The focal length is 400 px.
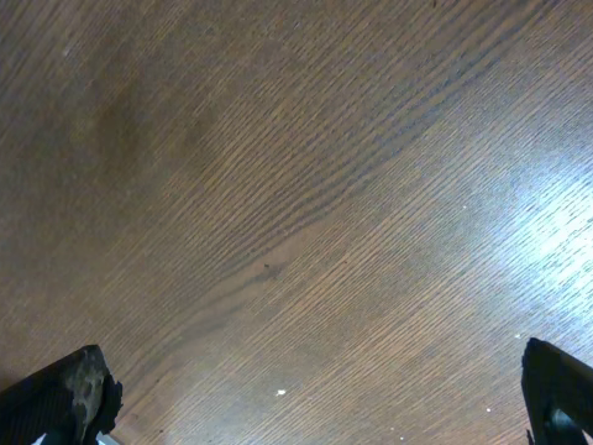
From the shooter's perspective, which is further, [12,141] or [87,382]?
[12,141]

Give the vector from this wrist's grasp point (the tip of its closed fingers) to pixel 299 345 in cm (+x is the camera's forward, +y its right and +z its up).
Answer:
(15.8, 0.2, -4.3)

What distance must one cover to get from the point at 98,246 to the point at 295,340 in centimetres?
13.5

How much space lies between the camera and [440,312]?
0.787ft

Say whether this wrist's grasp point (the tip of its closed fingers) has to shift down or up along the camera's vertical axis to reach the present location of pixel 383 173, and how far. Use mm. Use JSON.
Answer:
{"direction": "up", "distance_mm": 62}

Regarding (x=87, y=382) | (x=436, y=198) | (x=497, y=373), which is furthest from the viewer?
(x=497, y=373)

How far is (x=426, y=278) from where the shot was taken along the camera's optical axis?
235 mm

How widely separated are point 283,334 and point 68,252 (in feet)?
0.468

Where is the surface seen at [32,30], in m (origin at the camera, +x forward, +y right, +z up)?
(0.215, -0.142, 0.104)

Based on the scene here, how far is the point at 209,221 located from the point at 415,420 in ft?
0.608

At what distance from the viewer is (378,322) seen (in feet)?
0.803

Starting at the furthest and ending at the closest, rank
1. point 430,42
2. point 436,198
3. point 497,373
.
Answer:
point 497,373
point 436,198
point 430,42

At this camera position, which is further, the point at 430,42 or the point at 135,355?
the point at 135,355

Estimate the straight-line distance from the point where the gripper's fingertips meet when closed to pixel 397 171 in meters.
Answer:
0.151

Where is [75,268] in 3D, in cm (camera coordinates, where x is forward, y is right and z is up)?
(25.0, -13.8, -2.9)

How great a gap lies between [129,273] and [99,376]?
0.575 feet

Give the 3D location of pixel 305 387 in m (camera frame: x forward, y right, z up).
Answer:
(0.260, 0.006, -0.107)

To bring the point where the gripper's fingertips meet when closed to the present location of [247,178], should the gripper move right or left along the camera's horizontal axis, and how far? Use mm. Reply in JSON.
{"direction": "left", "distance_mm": 28}

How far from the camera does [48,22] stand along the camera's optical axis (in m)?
0.213

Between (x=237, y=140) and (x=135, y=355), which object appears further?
(x=135, y=355)

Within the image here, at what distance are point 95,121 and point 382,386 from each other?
23.5 cm

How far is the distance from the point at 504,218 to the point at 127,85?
0.221 metres

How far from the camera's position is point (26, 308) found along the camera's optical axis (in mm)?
260

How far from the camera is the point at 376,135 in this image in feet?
0.710

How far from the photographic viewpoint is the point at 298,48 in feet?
0.682

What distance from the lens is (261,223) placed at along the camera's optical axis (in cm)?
23.4

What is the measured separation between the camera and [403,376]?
25.3 cm
